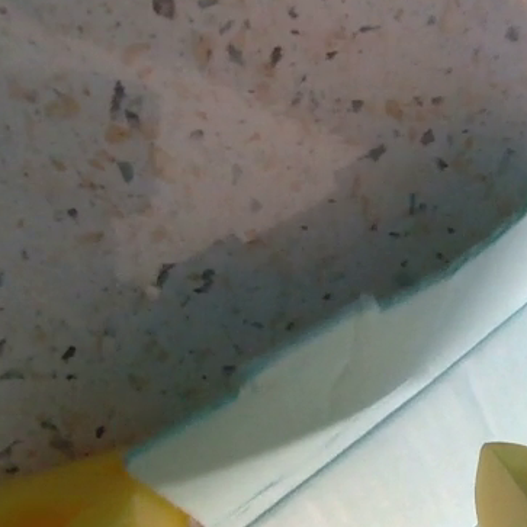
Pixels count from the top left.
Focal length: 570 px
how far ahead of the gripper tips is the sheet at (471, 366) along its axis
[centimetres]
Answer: Approximately 2.5 centimetres.
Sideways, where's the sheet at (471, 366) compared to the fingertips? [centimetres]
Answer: 2.8 centimetres to the right.
